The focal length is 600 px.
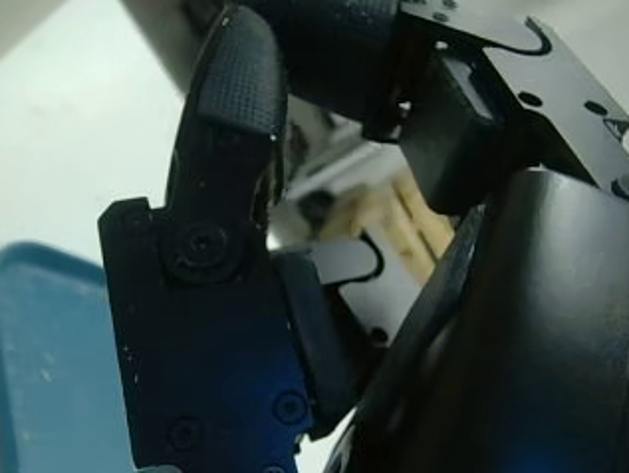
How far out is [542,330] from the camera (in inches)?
2.35

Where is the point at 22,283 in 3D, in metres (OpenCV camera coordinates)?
(-0.130, 0.021, 0.271)

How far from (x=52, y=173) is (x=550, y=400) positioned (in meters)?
0.334

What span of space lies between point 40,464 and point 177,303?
19.1 centimetres

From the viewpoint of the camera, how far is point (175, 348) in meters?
0.074

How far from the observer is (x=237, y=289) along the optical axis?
77 mm

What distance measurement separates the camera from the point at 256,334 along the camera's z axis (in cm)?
7.6

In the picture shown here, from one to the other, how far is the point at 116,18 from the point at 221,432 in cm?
52.7

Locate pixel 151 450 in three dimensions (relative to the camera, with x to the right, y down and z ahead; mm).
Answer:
(-20, 26, 70)

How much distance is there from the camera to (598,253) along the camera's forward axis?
6.7 centimetres

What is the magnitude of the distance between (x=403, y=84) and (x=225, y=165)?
4.7cm

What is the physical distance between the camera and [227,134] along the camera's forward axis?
8.3cm

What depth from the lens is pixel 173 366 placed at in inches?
2.89

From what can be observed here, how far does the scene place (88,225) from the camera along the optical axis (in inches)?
13.42

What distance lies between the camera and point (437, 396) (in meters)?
0.059

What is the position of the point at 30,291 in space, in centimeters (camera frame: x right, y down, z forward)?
(-12.8, 2.5, 27.3)
